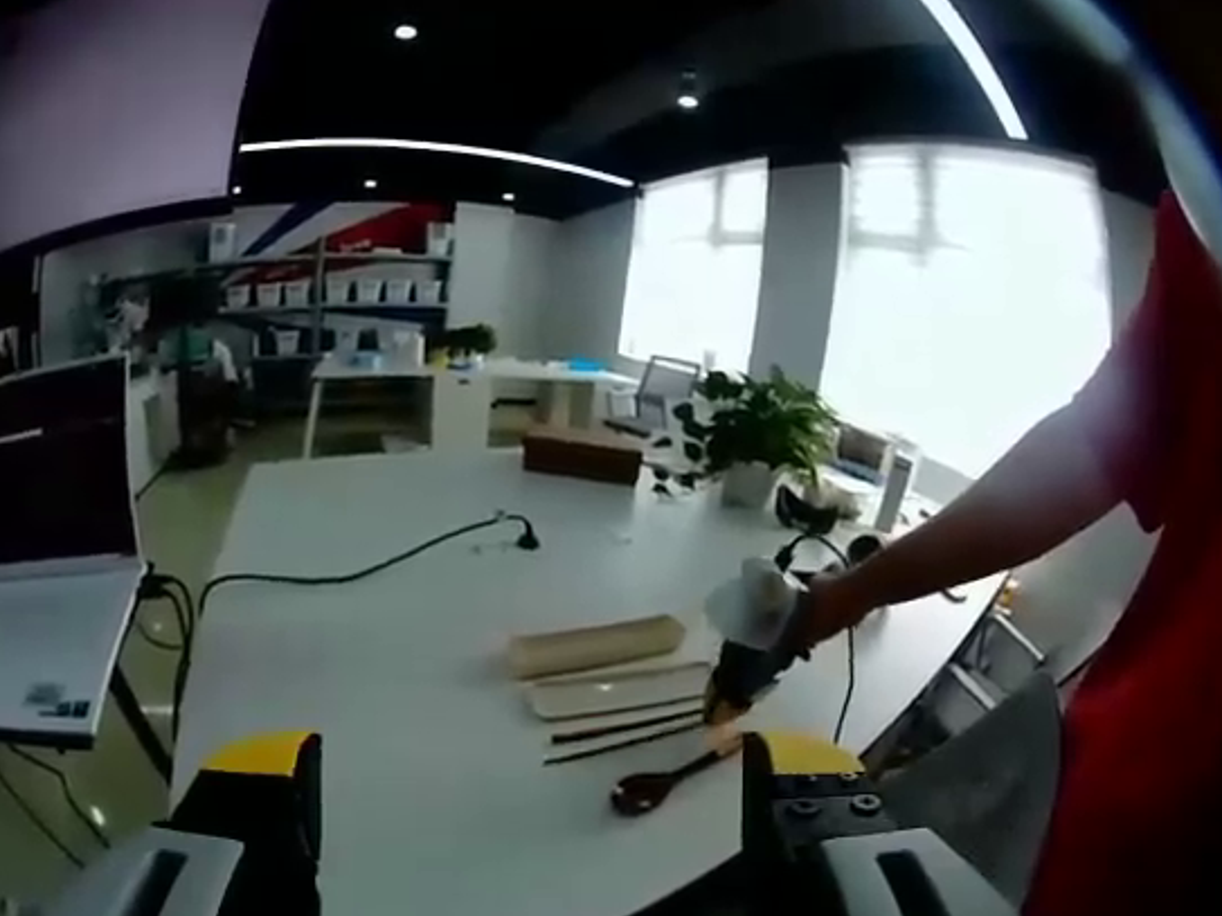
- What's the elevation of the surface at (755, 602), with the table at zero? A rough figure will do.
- around 19 cm
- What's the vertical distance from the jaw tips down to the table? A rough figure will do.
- around 28 cm
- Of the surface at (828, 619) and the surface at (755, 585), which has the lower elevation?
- the surface at (828, 619)
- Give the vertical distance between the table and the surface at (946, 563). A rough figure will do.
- around 25 cm
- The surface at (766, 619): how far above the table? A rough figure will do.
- around 18 cm
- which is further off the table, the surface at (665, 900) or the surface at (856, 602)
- the surface at (856, 602)
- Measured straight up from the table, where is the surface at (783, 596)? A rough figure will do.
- around 20 cm
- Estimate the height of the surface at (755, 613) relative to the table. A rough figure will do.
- around 18 cm
